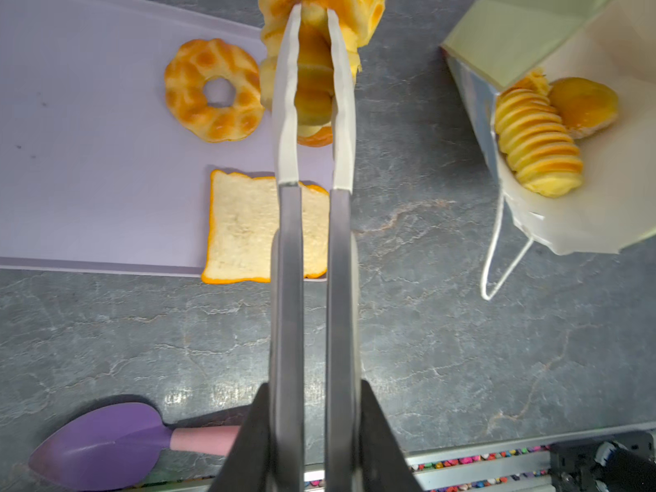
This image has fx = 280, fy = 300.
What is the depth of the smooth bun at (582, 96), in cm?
32.6
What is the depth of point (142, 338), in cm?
27.9
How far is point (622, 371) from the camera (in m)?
0.435
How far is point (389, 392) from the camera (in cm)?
33.8
